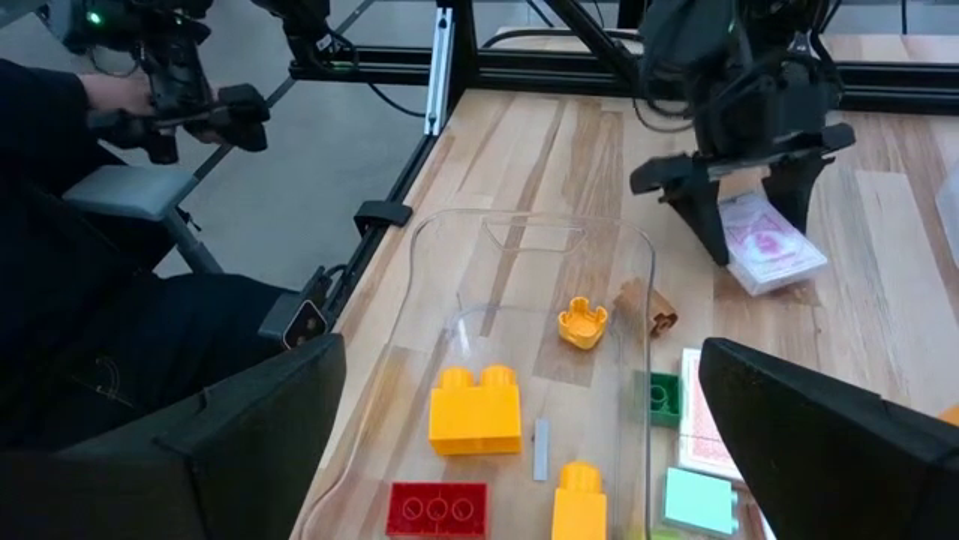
Query: Hey, is the pack within 90 cm of your fingertips right now? (Y/N)
Result: Y
